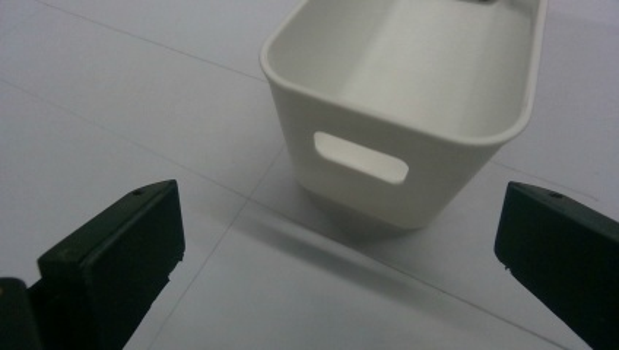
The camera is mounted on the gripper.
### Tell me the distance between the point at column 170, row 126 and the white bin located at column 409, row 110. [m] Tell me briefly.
It comes to 0.176 metres.

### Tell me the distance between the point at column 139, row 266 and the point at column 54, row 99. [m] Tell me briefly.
It comes to 0.262 metres.

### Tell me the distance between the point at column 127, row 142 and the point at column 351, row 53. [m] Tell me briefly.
It comes to 0.177 metres.

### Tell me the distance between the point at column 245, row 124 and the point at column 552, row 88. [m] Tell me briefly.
It comes to 0.235 metres.

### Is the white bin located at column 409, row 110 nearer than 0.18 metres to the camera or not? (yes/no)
No

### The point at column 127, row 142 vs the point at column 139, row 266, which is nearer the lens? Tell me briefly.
The point at column 139, row 266 is closer.

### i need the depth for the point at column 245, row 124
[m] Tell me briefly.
Roughly 0.231 metres.

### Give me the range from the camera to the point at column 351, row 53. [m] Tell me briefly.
Its depth is about 0.240 metres.

